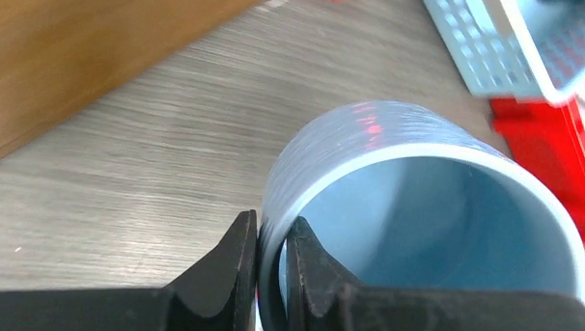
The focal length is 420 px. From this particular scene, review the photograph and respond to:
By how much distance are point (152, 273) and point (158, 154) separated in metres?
0.082

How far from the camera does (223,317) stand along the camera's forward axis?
0.199 feet

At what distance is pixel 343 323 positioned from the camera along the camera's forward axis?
0.037 m

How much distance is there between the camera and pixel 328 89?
32.4cm

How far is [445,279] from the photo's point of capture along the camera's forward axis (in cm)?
18.6

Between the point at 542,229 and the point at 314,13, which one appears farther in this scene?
the point at 314,13

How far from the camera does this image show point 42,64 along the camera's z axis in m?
0.225

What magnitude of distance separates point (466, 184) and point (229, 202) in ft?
0.563

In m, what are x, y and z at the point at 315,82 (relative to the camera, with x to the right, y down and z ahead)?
(0.017, -0.063, 0.319)

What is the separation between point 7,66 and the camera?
218 millimetres

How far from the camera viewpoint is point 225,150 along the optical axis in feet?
0.972

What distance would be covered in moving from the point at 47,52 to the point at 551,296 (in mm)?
257

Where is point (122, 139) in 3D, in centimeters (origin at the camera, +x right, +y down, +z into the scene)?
(-11.1, -1.7, 26.8)

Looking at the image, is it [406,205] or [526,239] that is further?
[406,205]

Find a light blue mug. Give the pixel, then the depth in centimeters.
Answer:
(428, 205), 19.3 centimeters

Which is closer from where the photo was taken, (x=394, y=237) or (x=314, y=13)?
(x=394, y=237)

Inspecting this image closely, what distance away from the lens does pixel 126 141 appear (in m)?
0.269

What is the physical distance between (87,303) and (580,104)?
0.439 m
